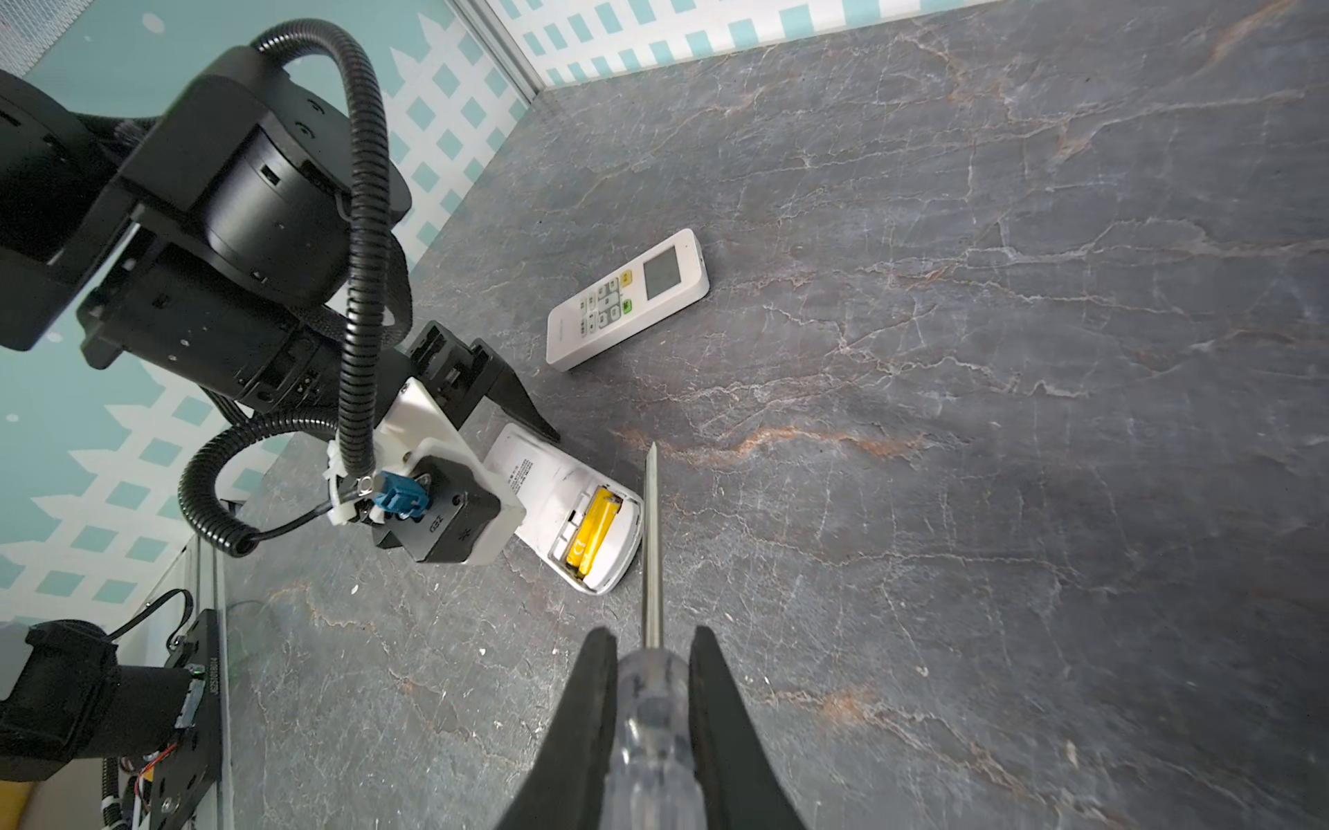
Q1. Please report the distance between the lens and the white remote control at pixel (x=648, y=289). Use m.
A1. about 0.318 meters

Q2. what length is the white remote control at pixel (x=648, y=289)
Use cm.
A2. about 13.2 centimeters

